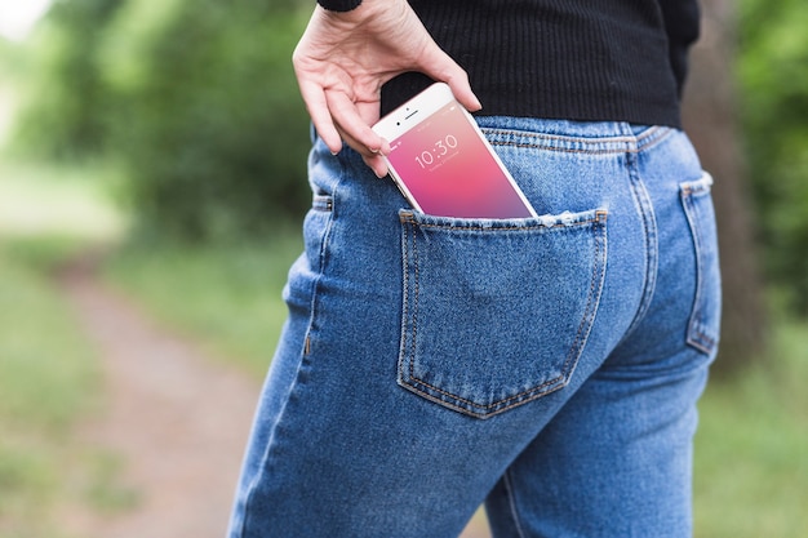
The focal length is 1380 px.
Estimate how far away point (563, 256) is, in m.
0.971
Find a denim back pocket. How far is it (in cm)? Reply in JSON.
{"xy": [498, 306], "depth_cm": 96.7}
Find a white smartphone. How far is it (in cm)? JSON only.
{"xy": [448, 160], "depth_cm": 100.4}
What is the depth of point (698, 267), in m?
1.078
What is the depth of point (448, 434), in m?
0.987
